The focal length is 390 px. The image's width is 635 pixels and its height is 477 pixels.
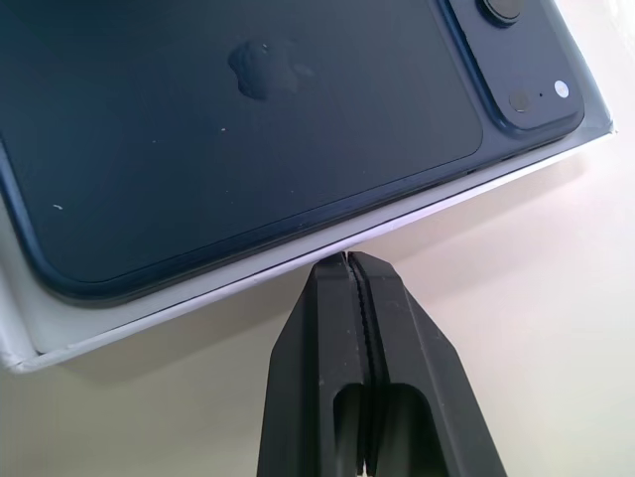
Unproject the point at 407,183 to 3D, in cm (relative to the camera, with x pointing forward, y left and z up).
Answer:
(10.4, -2.5, 1.5)

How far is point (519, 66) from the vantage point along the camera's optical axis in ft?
0.419

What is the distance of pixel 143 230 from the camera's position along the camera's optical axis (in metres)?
0.083

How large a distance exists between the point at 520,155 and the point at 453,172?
3.5 centimetres

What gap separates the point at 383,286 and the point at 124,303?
0.183 ft

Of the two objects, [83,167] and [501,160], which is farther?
[501,160]

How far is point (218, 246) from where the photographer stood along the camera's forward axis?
87 mm

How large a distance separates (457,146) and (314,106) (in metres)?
0.044

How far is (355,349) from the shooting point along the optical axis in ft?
0.205

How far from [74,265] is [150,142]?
3.0 centimetres

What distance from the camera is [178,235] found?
0.277 ft

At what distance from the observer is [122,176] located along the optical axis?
0.273 ft

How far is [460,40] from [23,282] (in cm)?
13.5

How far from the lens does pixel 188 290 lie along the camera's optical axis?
0.089 metres

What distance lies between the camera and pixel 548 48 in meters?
0.134

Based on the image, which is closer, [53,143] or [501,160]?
[53,143]

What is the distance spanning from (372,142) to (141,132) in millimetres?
56

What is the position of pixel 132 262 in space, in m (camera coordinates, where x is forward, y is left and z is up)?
(0.081, 0.038, -0.005)

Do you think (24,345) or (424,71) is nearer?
(24,345)

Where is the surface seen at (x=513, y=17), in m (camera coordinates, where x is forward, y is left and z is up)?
(0.129, -0.067, 0.074)

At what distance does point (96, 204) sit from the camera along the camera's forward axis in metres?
0.081
